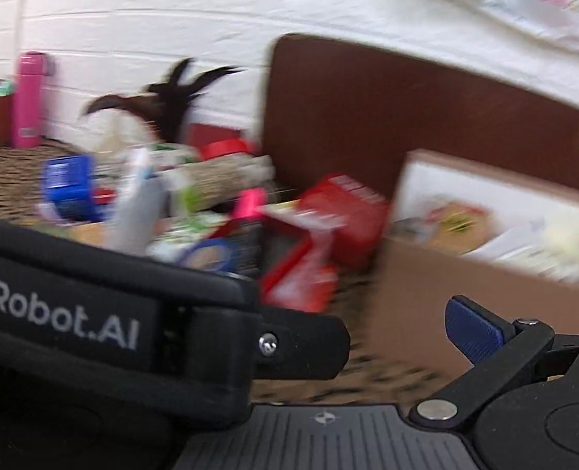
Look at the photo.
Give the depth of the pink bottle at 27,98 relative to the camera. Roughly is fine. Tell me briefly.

Estimated at 24 in.

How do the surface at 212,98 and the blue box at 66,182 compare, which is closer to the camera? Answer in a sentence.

Pretty sure it's the blue box at 66,182.

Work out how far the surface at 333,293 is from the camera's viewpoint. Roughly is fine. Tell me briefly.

About 15 in.

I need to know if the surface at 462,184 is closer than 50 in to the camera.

yes

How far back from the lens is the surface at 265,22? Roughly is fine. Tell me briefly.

About 20 in.

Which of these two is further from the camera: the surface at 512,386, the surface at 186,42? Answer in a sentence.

The surface at 186,42 is farther.

